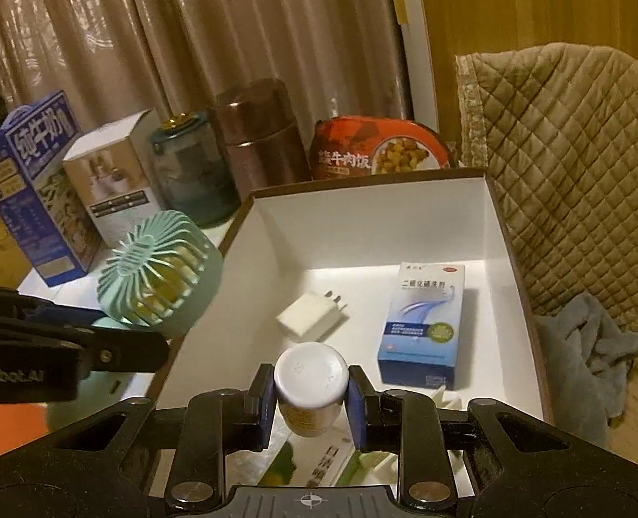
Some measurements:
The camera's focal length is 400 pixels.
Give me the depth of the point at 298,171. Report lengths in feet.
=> 1.8
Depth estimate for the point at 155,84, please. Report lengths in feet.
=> 4.5
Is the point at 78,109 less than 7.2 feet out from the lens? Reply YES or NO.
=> YES
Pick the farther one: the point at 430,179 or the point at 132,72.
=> point at 132,72
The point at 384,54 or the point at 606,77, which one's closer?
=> point at 606,77
